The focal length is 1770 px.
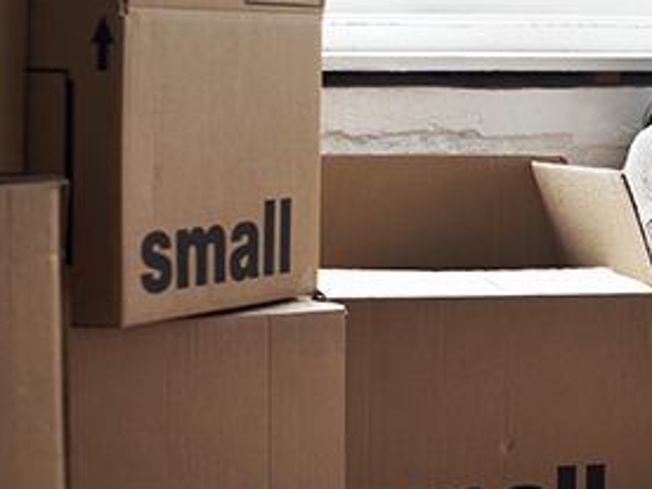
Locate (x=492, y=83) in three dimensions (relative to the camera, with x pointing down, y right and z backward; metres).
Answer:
(-0.24, 0.25, -2.62)

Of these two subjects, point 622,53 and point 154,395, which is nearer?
point 154,395

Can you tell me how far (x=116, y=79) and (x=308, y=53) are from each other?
0.28 meters

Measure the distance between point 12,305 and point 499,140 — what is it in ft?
3.62

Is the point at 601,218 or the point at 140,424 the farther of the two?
the point at 601,218

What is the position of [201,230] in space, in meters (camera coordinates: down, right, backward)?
(-0.01, -0.13, -1.87)

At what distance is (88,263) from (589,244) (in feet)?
2.59

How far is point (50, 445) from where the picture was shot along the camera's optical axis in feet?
5.54

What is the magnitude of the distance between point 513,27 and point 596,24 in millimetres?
141

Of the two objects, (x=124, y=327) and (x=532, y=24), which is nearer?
(x=124, y=327)

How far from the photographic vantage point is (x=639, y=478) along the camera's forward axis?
6.92ft

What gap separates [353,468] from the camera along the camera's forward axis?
2.05 m

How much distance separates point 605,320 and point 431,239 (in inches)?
16.5

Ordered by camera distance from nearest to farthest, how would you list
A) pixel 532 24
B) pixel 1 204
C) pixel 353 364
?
1. pixel 1 204
2. pixel 353 364
3. pixel 532 24

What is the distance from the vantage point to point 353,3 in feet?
8.63

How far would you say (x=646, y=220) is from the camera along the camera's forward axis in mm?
2319

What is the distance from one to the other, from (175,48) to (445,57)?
813 millimetres

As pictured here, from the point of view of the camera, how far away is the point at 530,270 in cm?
233

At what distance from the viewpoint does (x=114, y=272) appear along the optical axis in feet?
5.89

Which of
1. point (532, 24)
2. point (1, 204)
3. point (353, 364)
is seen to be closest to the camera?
point (1, 204)

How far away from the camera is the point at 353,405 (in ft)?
6.70

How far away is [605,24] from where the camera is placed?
108 inches

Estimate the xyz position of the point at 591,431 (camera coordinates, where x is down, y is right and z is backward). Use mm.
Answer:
(222, 315, -2086)
